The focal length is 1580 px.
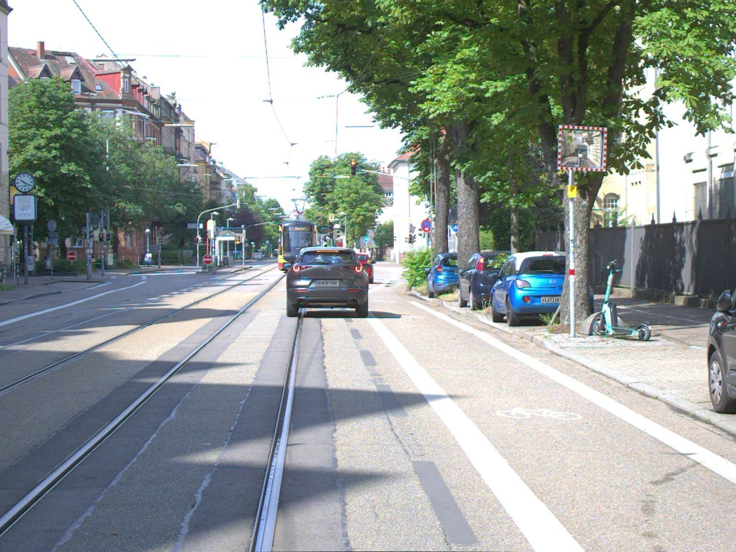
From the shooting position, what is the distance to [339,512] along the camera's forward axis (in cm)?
928

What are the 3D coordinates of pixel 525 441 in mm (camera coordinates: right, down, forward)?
(1277, 1336, 12812)

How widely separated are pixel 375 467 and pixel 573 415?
13.9ft

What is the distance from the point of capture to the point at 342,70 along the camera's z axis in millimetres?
50078

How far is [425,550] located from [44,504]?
265cm

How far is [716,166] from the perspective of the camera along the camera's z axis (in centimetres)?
5953

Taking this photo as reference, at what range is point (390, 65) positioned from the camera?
49.5 metres

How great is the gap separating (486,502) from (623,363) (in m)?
11.9

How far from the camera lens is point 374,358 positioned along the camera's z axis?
21.7 meters

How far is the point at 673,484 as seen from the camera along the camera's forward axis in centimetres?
1076

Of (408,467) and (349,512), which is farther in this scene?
(408,467)

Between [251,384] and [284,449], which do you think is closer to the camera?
[284,449]

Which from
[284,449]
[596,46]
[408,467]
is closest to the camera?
[408,467]

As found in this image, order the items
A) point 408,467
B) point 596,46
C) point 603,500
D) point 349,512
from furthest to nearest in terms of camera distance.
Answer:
point 596,46, point 408,467, point 603,500, point 349,512

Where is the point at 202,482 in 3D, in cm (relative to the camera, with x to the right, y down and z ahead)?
(-108, 133, 1025)

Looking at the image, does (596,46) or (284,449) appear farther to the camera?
(596,46)

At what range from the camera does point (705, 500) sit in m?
10.1

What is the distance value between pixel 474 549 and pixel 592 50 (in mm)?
19447

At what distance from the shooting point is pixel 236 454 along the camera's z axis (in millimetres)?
11768

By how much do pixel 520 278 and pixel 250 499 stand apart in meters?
22.7

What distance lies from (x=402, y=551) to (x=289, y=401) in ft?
24.7

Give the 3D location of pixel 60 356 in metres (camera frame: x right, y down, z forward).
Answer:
(-4.30, 1.12, 22.06)

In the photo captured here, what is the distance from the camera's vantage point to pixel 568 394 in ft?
56.0
